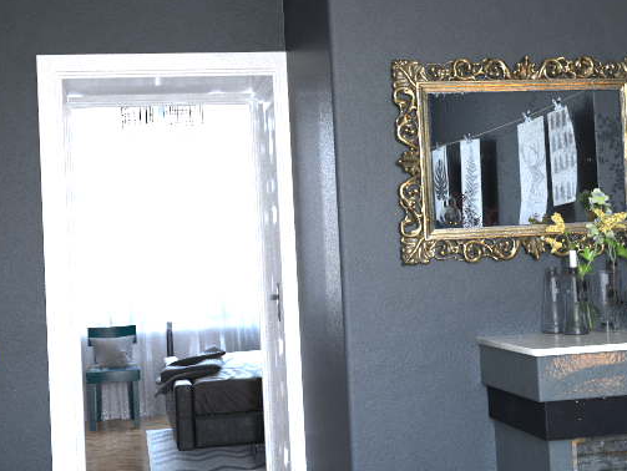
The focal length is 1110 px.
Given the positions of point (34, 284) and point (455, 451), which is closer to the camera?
point (455, 451)

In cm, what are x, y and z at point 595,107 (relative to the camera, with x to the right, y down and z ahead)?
(109, -50, 426)

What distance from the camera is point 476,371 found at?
417cm

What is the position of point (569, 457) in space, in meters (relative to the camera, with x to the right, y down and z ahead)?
(0.84, 0.73, 3.64)

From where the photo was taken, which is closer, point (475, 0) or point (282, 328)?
point (475, 0)

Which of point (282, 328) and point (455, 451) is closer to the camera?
point (455, 451)

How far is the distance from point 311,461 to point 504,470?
1.17 m

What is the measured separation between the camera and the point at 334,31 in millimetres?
4113

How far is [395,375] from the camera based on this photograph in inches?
162

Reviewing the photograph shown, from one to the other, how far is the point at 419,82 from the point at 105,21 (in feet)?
5.64

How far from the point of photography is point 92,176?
9.51m

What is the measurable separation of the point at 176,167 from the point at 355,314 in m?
5.77

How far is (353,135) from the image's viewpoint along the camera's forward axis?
13.5 feet

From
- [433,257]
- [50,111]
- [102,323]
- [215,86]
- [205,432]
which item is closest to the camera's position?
[433,257]

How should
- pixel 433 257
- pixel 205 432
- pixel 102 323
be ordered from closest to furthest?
pixel 433 257, pixel 205 432, pixel 102 323

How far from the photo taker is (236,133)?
9.75 meters

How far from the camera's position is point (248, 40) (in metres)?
5.21

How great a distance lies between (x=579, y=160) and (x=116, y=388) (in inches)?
242

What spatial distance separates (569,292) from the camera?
4047 millimetres

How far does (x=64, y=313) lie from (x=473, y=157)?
2.02m

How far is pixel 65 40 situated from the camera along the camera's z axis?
5065 mm

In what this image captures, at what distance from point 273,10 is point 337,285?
1.65 meters

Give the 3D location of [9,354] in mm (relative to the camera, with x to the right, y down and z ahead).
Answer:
(-1357, 530, 4991)
